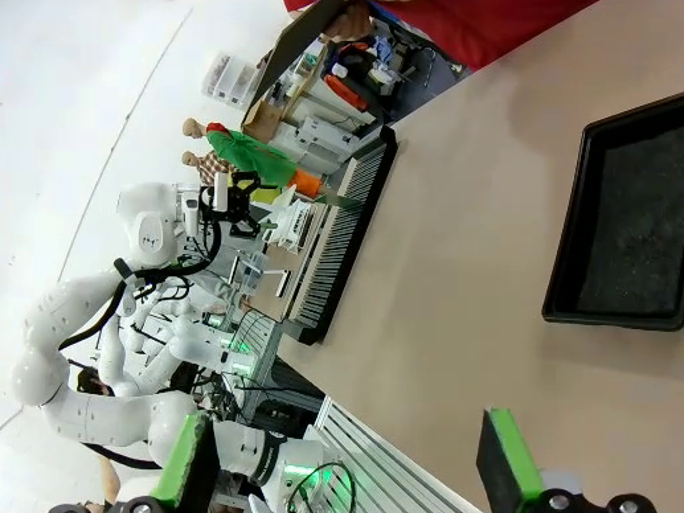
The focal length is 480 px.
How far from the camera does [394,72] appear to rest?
4.25m

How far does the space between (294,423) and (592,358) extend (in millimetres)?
2081

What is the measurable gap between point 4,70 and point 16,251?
219.0 cm

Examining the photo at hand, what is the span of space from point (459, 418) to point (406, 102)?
13.848ft

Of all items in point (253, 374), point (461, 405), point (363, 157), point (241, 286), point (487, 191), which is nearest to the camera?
point (461, 405)

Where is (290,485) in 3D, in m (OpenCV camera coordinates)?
(-0.113, 0.504, 0.959)

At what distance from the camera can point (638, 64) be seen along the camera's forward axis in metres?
0.39

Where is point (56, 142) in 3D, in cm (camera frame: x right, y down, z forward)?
(-323.7, -135.7, 464.5)

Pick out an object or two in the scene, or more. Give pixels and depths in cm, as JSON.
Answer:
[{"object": "tray", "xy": [635, 217], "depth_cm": 32.6}, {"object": "rack", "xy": [343, 237], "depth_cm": 99.9}]

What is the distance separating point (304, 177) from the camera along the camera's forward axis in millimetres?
4203

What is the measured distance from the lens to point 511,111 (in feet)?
1.98

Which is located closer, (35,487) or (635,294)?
(635,294)

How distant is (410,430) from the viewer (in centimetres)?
52.1

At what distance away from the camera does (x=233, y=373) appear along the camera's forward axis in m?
2.11

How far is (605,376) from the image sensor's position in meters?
0.31

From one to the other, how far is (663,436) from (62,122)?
581.4cm

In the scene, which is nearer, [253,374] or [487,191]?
[487,191]

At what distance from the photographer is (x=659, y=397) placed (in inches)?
10.09
